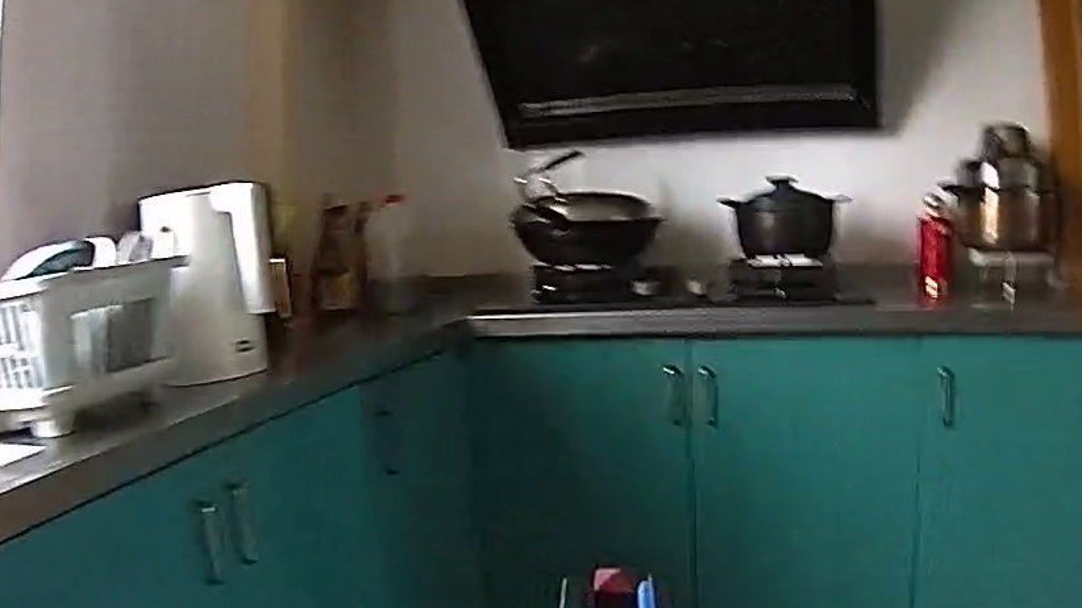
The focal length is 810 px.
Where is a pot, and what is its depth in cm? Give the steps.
Location: (774, 223)
Endpoints: (734, 216), (833, 218)
Span in the image = sqrt((833 - 734)^2 + (218 - 216)^2) = 99 px
True span ≈ 19.8 cm
Distance = focal length * true span / span in the image = 810 * 19.8 / 99 = 162.0 cm
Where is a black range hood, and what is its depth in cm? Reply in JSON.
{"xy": [694, 3], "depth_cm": 156.0}
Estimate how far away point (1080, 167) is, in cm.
156.5
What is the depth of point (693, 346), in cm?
143.1
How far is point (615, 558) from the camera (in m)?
1.560
